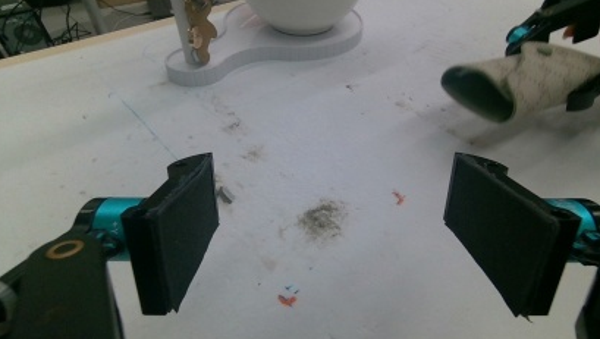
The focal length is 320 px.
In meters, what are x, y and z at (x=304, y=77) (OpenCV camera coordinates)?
(0.004, -0.093, 0.319)

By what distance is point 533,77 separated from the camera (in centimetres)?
22.4

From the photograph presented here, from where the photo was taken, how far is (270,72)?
32.3 cm

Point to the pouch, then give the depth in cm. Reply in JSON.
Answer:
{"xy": [525, 79], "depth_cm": 22.3}

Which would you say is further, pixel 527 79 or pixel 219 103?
pixel 219 103

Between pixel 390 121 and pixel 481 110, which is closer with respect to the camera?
pixel 481 110

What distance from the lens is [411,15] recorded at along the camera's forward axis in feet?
1.48

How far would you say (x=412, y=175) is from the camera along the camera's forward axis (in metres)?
0.23

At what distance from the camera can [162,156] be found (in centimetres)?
23.4

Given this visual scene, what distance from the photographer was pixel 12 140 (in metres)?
0.24

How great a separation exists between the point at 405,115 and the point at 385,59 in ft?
0.34

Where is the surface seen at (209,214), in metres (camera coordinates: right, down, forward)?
(-0.028, 0.014, 0.097)

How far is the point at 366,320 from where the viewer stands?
0.510 ft

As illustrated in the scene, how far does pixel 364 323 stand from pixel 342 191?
0.09 m

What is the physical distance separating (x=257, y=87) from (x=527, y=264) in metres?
0.27

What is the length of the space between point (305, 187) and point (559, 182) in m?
0.18

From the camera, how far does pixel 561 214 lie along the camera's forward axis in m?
0.07

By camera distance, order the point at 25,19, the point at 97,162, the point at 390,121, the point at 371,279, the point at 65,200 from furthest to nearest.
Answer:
the point at 25,19, the point at 390,121, the point at 97,162, the point at 65,200, the point at 371,279
